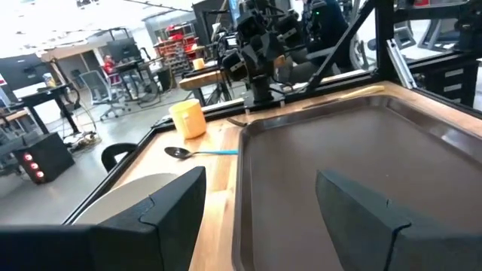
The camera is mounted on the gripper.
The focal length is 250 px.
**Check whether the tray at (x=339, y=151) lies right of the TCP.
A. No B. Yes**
B.

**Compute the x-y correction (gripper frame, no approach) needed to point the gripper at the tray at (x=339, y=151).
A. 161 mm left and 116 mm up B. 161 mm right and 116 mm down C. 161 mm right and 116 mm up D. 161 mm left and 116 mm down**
B.

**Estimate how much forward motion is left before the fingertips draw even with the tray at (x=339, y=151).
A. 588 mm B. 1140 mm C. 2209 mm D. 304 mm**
D.

